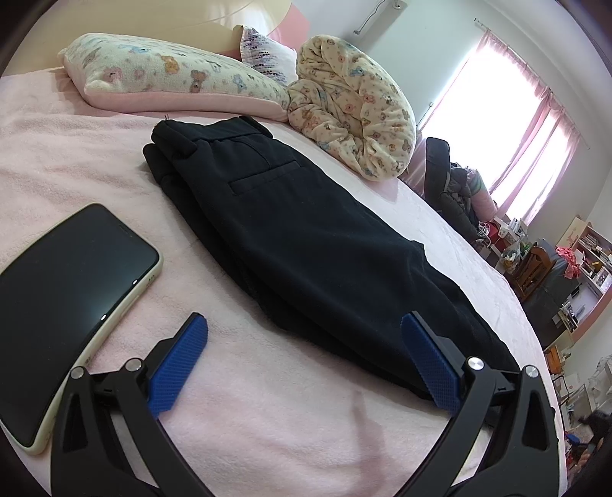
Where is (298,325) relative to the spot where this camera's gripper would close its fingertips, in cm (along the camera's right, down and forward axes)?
(-0.4, 1.1, 0.7)

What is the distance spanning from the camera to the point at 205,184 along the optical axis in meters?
0.147

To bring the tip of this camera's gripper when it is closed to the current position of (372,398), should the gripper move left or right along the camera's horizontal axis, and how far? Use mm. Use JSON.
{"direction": "right", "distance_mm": 44}

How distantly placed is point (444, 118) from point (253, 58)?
78.23 inches

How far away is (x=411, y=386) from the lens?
0.142 metres

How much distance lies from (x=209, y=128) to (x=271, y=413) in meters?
0.243

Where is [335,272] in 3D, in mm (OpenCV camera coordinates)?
(22, 17, 171)

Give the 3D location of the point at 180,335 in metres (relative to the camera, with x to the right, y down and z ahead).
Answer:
(-0.052, 0.036, 0.084)

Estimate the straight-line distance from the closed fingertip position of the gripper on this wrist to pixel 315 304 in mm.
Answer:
8

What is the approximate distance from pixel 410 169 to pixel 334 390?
7.834ft

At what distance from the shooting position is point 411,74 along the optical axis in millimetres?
1713

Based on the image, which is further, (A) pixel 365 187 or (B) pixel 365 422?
(A) pixel 365 187

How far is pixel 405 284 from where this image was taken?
0.705ft

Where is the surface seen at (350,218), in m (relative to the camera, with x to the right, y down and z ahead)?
(0.047, -0.033, 0.238)

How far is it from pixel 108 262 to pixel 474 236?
1.930 metres

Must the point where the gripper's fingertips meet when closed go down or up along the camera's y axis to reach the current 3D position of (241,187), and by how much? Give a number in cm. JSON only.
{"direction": "up", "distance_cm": 8.1}

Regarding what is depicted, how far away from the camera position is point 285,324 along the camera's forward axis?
13.6cm

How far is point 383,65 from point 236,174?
2.588 meters

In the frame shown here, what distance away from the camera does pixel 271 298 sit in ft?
0.455

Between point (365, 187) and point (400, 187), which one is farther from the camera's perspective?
point (400, 187)

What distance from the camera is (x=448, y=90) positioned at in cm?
161.3

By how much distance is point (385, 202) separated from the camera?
57.3 cm

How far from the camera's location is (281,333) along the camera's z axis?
134 millimetres

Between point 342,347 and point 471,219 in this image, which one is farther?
point 471,219

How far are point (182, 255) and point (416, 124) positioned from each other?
2.483 m

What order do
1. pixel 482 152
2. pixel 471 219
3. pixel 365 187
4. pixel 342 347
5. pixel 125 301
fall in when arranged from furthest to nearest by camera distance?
1. pixel 482 152
2. pixel 471 219
3. pixel 365 187
4. pixel 342 347
5. pixel 125 301

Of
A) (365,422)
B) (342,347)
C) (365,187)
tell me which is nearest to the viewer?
(365,422)
